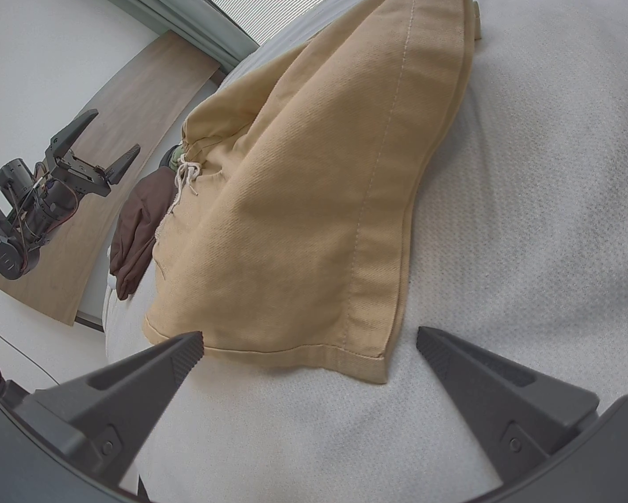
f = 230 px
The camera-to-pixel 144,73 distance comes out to 74.6 cm.
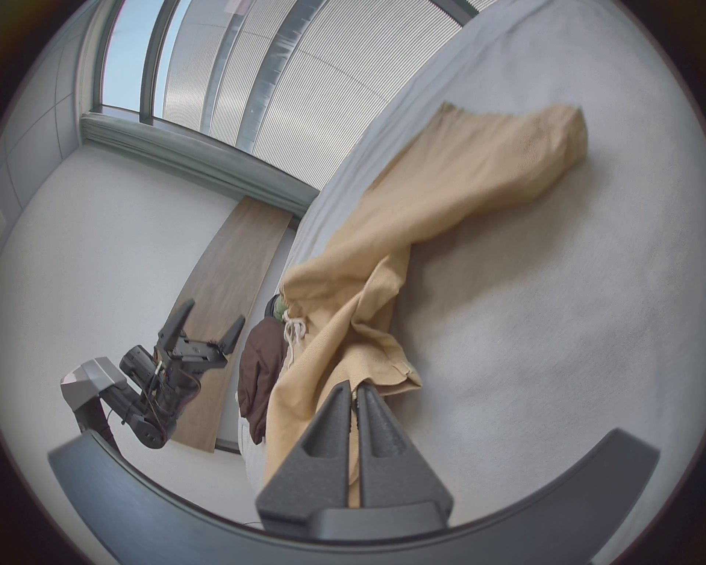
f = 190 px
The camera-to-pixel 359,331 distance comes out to 12.5 cm.
